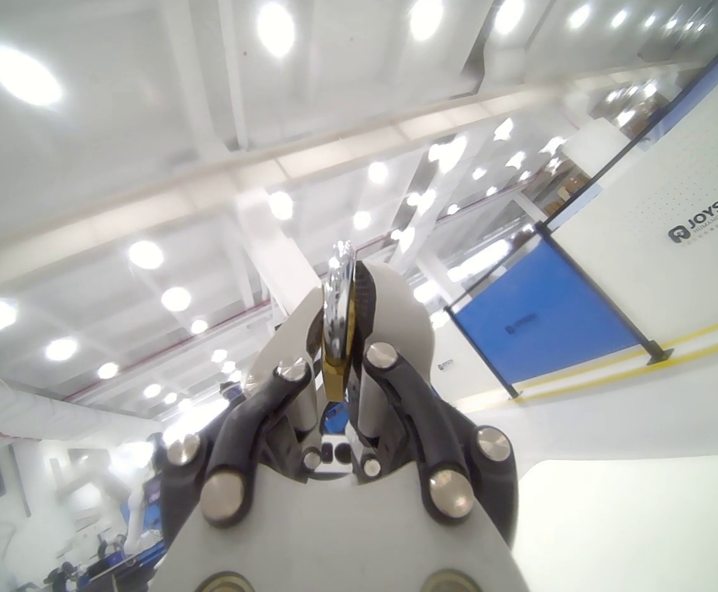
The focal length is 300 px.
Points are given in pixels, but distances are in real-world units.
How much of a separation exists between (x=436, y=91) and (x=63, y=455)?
333.79 inches

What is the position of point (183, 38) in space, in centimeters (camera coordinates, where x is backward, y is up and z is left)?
(-245.1, 227.0, 153.6)

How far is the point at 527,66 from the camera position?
4.593 metres

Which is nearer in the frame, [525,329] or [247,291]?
[525,329]

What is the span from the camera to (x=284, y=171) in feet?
11.352

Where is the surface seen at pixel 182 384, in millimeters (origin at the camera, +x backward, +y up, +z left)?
(-6419, -1941, 3825)

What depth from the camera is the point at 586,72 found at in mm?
5199

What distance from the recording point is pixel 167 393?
633.6 centimetres

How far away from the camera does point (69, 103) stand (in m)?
2.323

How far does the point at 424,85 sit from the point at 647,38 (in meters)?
5.343

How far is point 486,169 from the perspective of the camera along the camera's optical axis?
5.728 m

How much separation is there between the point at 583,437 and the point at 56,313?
5.497 metres

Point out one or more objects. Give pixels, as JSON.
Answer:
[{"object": "lock", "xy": [334, 313]}]

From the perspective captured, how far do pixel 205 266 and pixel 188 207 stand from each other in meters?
1.419

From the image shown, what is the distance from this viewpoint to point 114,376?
515.7cm

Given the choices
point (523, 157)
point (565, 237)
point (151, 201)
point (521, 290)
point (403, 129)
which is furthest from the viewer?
point (523, 157)

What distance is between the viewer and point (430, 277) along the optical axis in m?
6.506

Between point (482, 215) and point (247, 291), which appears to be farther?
point (482, 215)
